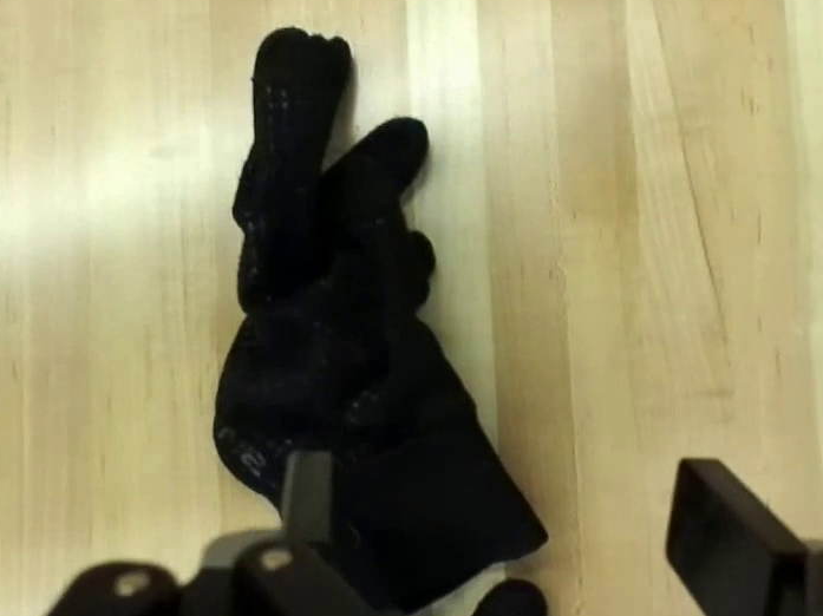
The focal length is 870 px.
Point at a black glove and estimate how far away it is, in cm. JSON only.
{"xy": [343, 387], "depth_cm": 29.6}
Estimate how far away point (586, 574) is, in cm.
30.5
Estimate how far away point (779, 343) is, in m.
0.297
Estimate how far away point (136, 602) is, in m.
0.107
